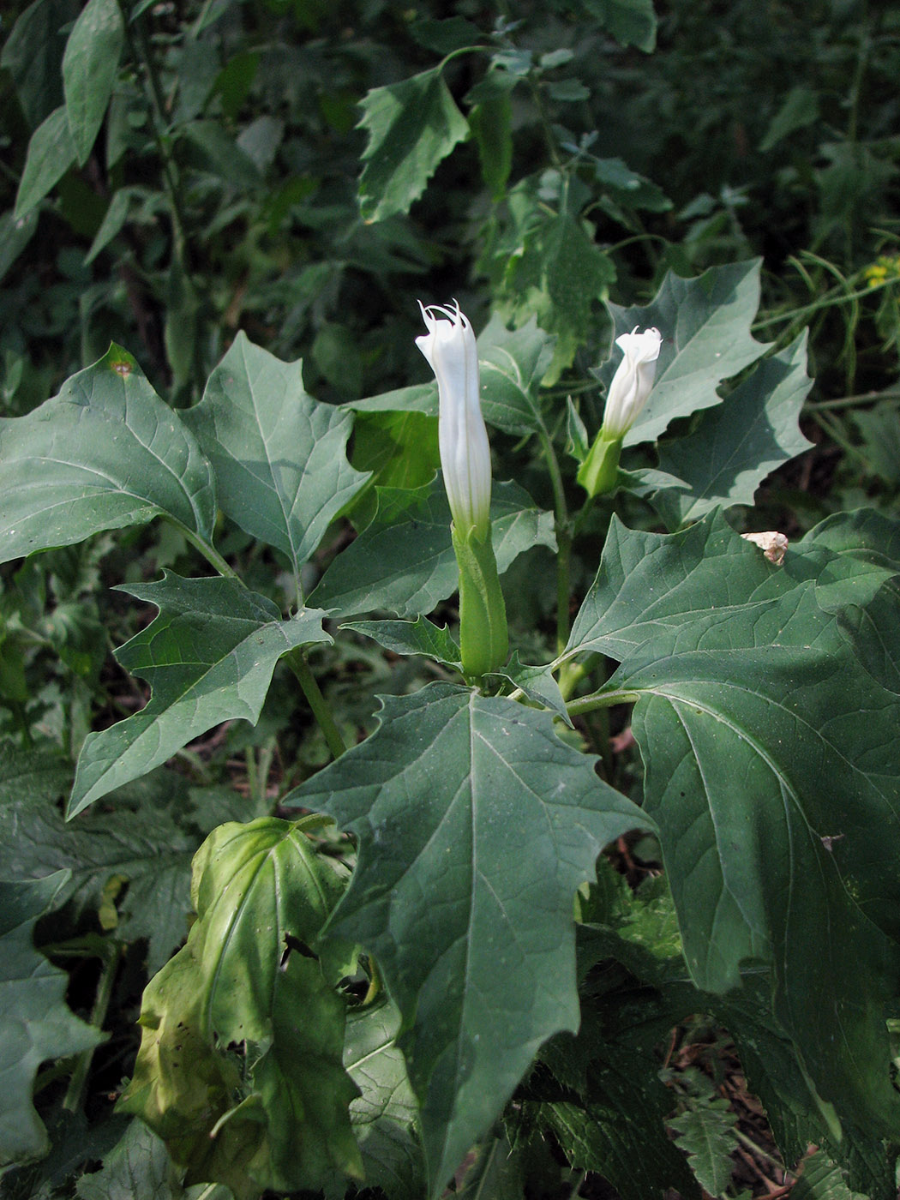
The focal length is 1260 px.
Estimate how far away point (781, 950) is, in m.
0.261
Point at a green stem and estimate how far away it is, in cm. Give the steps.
Position in the image: (561, 543)
Edges: (545, 429), (564, 648)
Apparent size = sqrt((564 - 545)^2 + (648 - 429)^2) = 220 px
Physical size ≈ 6.5 cm
Depth = focal length * physical size / apparent size = 1260 * 6.5 / 220 = 37.2 cm
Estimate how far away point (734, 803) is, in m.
0.274
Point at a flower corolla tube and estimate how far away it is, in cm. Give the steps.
Position in the image: (459, 417)
Edges: (444, 306), (483, 537)
Apparent size = sqrt((483 - 444)^2 + (537 - 306)^2) = 234 px
Physical size ≈ 5.4 cm
Depth = focal length * physical size / apparent size = 1260 * 5.4 / 234 = 29.1 cm
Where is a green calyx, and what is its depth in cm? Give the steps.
Position in the image: (479, 605)
Edges: (473, 528), (486, 674)
Apparent size = sqrt((486 - 473)^2 + (674 - 528)^2) = 147 px
Physical size ≈ 3.5 cm
Depth = focal length * physical size / apparent size = 1260 * 3.5 / 147 = 30.0 cm
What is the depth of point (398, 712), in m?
0.285
